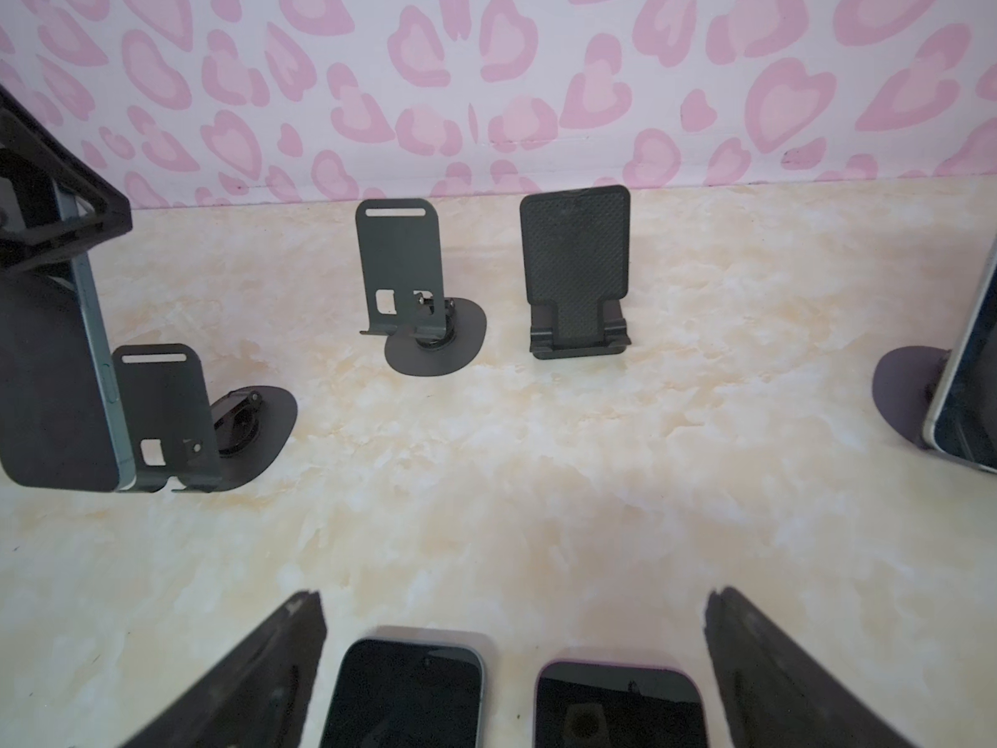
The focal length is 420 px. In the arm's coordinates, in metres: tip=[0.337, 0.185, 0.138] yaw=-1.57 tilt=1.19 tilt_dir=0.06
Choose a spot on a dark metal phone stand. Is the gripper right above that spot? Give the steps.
Dark metal phone stand: pixel (168, 414)
Going straight down, the gripper lands at: (545, 689)
Offset right in the picture: about -0.207 m
Offset up in the picture: about 0.122 m
Picture right, in the arm's axes = (cos(yaw), sin(yaw)) = (cos(-1.57), sin(-1.57)) = (0.001, -1.000)
Picture up, in the arm's axes = (-sin(yaw), cos(yaw)) = (1.000, 0.001)
Move = offset right * picture right + offset up * picture up = -0.207 * (0.001, -1.000) + 0.122 * (1.000, 0.001) = (0.122, 0.207) m
Goal = tip + move = (0.337, 0.185) + (0.122, 0.207) = (0.459, 0.392) m
Distance to move = sqrt(0.122^2 + 0.207^2) = 0.240 m
Lined up (within 0.02 m)? 0.240 >= 0.02, so no
